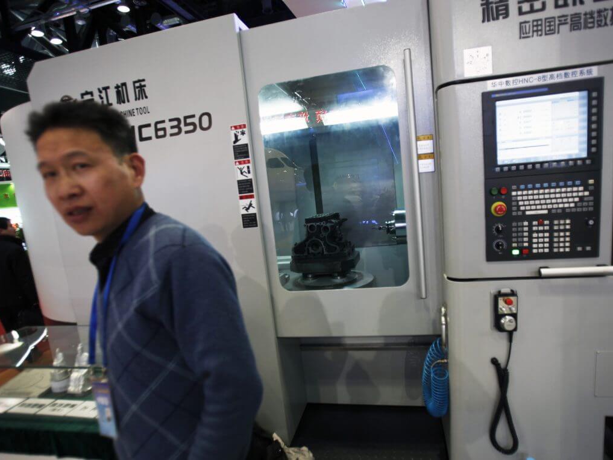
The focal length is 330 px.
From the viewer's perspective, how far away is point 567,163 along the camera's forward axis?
4.32ft

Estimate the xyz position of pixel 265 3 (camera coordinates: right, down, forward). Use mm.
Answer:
(-409, -2269, 3317)

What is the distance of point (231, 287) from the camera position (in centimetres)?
84

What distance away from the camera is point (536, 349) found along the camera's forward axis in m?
1.44

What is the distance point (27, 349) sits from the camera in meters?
1.46

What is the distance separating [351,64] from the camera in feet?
5.52

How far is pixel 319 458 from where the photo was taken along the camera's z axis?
6.57 ft

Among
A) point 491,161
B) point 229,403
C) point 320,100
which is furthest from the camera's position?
point 320,100

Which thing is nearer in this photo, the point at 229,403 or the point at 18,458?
the point at 229,403

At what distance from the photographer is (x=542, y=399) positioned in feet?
4.80

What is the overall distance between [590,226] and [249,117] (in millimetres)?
1670

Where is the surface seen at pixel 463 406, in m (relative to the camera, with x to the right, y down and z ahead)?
(0.73, 0.82, 1.53)

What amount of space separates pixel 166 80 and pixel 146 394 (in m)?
1.66

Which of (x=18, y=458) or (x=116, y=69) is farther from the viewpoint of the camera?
(x=116, y=69)

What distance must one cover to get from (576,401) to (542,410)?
0.14m

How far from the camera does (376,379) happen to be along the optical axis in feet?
7.75

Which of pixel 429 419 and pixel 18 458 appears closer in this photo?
pixel 18 458

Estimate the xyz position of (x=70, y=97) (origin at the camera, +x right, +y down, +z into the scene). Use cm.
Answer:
(-143, -80, 202)

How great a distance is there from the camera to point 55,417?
134 cm

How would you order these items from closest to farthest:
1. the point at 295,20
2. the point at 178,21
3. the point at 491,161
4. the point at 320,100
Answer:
1. the point at 491,161
2. the point at 295,20
3. the point at 320,100
4. the point at 178,21

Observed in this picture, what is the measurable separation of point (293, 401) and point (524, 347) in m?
1.41

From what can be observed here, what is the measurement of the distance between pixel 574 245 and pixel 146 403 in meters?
1.64

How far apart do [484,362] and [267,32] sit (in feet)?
6.36
